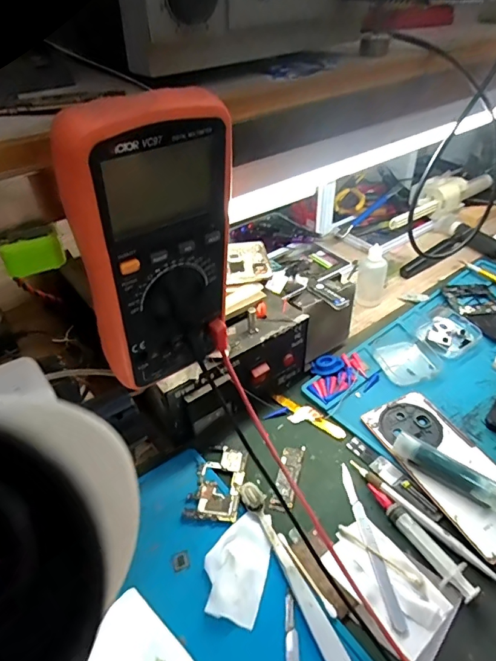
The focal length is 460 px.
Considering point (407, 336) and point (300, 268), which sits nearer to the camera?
point (407, 336)

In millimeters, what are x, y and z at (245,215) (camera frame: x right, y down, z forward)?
(-3, -187, 746)

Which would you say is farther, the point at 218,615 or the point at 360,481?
the point at 360,481

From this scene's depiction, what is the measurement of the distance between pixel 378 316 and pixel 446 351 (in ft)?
0.333

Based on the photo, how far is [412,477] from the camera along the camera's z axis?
410 millimetres

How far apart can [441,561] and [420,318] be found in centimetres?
30.3

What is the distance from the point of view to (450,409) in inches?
18.32

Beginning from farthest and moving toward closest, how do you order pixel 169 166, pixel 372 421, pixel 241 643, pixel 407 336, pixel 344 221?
pixel 344 221
pixel 407 336
pixel 372 421
pixel 241 643
pixel 169 166

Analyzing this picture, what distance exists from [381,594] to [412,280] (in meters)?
0.429

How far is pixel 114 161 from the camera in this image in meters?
0.214

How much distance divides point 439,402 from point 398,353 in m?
0.076

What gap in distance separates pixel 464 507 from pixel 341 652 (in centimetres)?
15.6

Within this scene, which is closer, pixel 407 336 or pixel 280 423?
pixel 280 423

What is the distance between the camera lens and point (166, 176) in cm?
23.4

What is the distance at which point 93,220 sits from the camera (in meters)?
0.227

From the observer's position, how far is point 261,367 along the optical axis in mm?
443

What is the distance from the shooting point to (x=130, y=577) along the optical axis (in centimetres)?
34.8

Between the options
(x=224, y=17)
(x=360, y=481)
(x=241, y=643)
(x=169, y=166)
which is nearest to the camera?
(x=169, y=166)

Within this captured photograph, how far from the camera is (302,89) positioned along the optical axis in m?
0.319

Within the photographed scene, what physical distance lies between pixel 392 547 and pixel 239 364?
7.67 inches

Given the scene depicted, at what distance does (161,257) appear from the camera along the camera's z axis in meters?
0.261

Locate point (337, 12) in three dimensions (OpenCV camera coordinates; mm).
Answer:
(64, -227, 329)

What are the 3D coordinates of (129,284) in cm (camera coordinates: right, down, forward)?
(-6.7, -2.6, 25.9)
